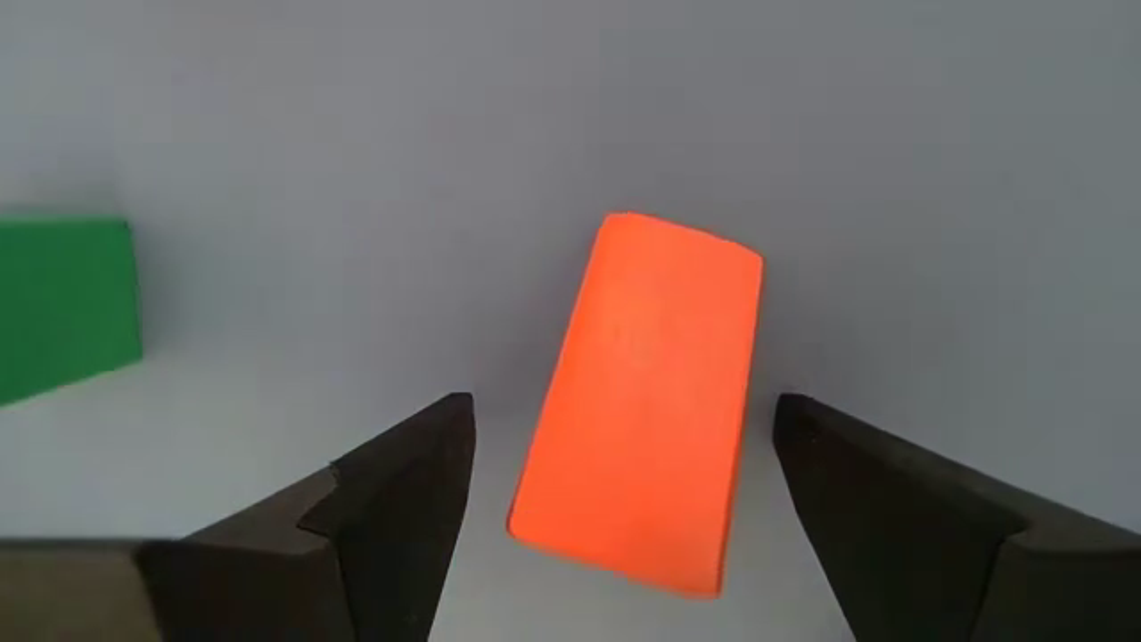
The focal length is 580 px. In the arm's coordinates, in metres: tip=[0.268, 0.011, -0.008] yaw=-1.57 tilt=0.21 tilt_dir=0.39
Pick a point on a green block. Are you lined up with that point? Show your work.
Green block: pixel (68, 282)
Where the gripper would land: (628, 427)
Gap right in the picture ≈ -0.100 m
Gap up in the picture ≈ 0.028 m
Picture right, in the arm's axes = (cos(yaw), sin(yaw)) = (cos(-1.57), sin(-1.57)) = (0.001, -1.000)
Picture up, in the arm's axes = (-sin(yaw), cos(yaw)) = (1.000, 0.001)
Move = gap right × picture right + gap up × picture up = -0.100 × (0.001, -1.000) + 0.028 × (1.000, 0.001) = (0.028, 0.100) m
Target = tip + move = (0.268, 0.011) + (0.028, 0.100) = (0.296, 0.111) m
Distance to move = √(0.028² + 0.100²) = 0.104 m
Lined up (within 0.02 m)? 0.104 ≥ 0.02, so no
